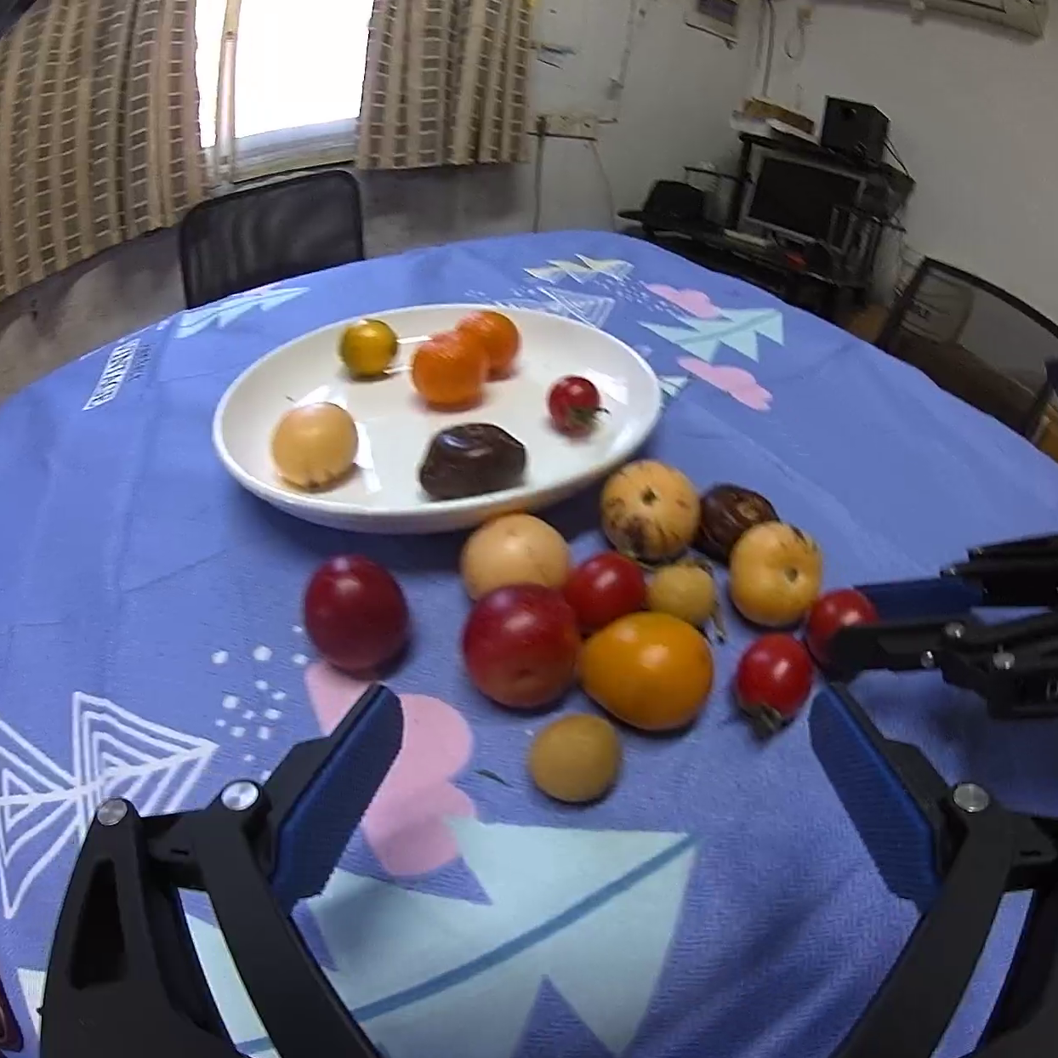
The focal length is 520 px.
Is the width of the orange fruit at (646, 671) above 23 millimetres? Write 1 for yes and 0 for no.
1
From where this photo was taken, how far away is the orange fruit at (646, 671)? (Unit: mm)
151 millimetres
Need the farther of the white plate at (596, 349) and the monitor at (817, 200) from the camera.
the monitor
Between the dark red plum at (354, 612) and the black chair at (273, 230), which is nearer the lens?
the dark red plum
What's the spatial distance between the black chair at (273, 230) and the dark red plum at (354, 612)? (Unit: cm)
112.8 centimetres
